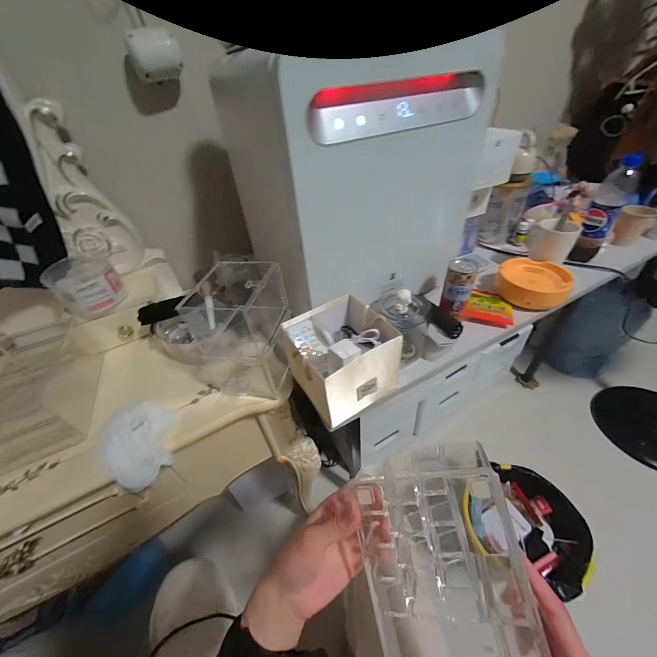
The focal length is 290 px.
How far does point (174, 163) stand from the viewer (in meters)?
0.663

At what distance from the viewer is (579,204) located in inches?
33.71

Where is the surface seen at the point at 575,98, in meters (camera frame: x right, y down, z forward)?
(0.920, -0.856, 1.073)

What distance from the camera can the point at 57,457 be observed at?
1.442ft

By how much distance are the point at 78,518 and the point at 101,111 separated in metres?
0.726

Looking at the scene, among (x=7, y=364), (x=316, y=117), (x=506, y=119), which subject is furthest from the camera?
(x=506, y=119)

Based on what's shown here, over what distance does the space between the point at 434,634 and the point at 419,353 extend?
1.373ft

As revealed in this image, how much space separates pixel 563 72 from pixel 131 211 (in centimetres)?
151.1

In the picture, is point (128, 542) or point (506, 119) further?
point (506, 119)

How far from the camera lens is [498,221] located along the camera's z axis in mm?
777

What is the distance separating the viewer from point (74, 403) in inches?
19.81

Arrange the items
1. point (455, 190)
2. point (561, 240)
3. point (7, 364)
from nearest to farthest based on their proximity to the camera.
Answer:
point (455, 190)
point (7, 364)
point (561, 240)

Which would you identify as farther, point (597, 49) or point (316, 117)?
point (597, 49)

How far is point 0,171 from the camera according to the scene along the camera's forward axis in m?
0.473

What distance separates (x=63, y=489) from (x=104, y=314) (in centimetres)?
32.0

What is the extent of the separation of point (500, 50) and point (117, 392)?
0.804m

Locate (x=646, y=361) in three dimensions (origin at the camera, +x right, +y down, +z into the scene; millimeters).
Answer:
(1164, 123, 1055)

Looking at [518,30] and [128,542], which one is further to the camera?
[518,30]

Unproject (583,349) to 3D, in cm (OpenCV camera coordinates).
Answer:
(106.2, 8.7, 120.1)

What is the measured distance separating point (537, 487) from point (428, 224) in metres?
0.762

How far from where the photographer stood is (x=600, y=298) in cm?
111.4

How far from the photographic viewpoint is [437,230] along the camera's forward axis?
1.727 feet

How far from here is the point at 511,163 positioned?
1.911 ft
